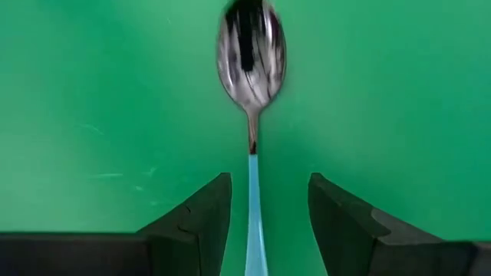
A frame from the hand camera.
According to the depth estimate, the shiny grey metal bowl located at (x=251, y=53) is twelve centimetres from the camera.
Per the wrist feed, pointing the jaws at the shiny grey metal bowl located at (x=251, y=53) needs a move up.
